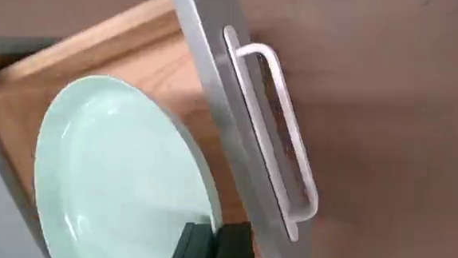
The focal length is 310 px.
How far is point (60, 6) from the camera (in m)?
0.581
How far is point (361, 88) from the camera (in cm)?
47.9
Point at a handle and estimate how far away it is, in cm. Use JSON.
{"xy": [293, 214], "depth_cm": 28.7}
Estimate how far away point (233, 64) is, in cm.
25.7
